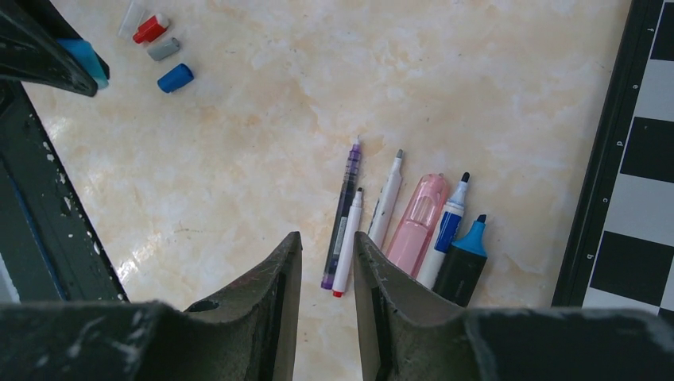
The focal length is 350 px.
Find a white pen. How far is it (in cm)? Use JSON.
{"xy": [357, 206], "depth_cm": 26.7}
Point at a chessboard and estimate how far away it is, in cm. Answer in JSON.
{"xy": [616, 274], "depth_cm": 20.2}
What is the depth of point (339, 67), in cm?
28.7
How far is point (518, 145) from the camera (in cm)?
24.2
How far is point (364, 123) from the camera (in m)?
0.277
